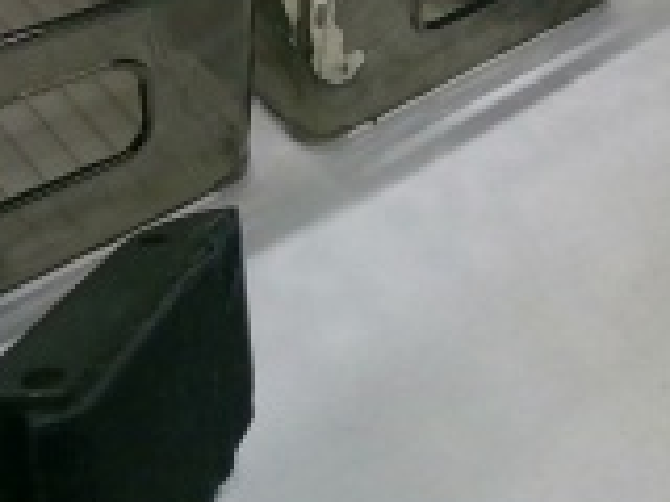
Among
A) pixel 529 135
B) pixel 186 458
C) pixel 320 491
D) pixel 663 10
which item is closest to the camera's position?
pixel 186 458

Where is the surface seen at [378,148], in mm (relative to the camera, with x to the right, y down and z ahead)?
(14, -31, 278)

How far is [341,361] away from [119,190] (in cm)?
6.9

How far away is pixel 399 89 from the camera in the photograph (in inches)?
11.06

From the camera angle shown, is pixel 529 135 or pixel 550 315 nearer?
pixel 550 315

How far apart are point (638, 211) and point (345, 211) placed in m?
0.091

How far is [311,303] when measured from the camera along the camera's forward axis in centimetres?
24.3

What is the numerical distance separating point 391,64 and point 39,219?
0.347 feet

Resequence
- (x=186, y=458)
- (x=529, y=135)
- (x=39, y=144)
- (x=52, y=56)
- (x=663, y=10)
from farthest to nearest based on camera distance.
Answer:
(x=663, y=10)
(x=529, y=135)
(x=39, y=144)
(x=52, y=56)
(x=186, y=458)

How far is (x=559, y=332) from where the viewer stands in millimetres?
243

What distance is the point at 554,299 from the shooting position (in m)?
0.250

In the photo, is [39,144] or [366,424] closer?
[366,424]

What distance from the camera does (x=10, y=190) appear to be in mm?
254

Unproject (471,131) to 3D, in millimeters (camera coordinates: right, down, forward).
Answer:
(44, -38, 286)

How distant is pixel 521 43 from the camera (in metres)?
0.313

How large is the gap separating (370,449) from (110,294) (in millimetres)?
143

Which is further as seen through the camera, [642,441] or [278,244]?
[278,244]

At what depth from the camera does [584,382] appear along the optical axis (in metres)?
0.234

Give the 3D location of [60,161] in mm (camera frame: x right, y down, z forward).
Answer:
(-72, -25, 261)

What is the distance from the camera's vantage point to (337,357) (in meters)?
0.234

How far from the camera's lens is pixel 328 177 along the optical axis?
270 millimetres
